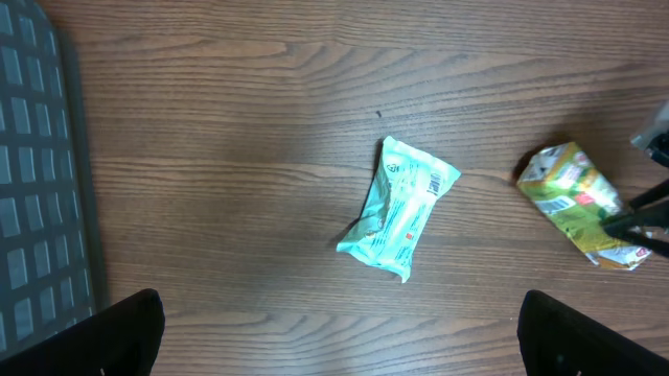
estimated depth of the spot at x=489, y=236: 0.362 metres
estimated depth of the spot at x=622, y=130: 0.356 metres
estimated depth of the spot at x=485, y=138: 0.354 metres
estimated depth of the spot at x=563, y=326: 0.074 metres
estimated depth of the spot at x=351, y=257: 0.360 metres
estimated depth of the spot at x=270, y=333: 0.365 metres
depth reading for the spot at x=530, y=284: 0.367 metres
